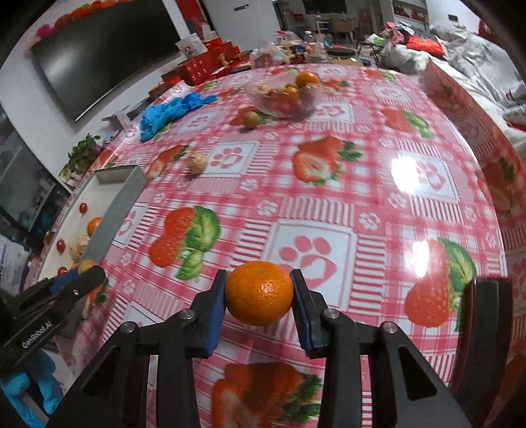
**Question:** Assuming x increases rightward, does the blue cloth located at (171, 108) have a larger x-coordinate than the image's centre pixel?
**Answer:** no

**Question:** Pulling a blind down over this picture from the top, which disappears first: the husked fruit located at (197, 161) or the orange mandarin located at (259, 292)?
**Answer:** the husked fruit

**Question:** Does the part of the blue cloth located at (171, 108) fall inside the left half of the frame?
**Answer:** yes

